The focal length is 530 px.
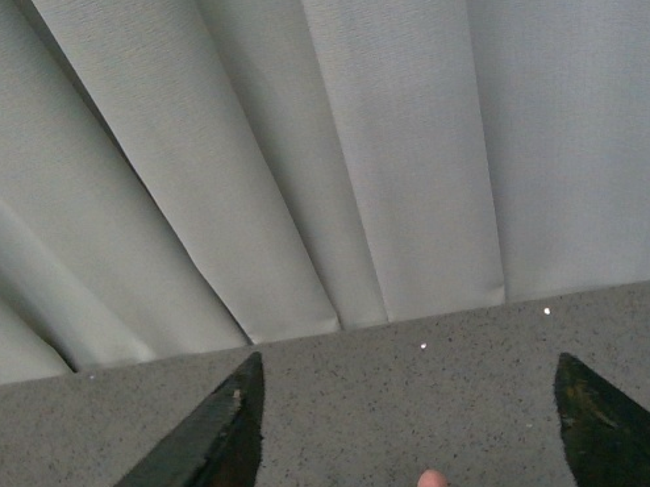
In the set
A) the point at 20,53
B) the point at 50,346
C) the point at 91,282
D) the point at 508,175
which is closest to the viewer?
the point at 20,53

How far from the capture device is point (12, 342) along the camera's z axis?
49.9 cm

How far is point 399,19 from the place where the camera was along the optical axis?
0.848ft

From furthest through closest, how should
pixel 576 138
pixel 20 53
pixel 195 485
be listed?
pixel 576 138 → pixel 20 53 → pixel 195 485

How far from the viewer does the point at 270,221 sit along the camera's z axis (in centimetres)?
36.9

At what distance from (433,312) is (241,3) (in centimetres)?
27.5

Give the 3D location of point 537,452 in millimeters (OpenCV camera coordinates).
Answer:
(139, 137, 332)

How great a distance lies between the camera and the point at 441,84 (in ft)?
0.944

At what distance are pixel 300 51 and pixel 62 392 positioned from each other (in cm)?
39.7

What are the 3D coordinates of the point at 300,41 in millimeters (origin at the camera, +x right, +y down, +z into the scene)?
(-13, -112, 293)

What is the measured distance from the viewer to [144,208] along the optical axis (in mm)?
367

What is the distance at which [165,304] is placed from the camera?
1.423 ft

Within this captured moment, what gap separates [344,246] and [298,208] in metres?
0.047

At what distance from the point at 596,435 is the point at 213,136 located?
27.4 centimetres

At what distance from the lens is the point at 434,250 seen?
38.1 cm

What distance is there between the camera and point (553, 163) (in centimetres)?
35.3

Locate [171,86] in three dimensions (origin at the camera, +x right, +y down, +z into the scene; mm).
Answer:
(-82, -85, 288)

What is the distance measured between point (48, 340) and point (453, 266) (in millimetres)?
397

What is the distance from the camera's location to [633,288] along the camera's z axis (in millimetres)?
397

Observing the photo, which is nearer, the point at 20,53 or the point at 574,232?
the point at 20,53

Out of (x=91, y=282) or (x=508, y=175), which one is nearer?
(x=508, y=175)

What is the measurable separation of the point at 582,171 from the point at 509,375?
0.509 ft

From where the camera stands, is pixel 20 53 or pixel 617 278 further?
pixel 617 278
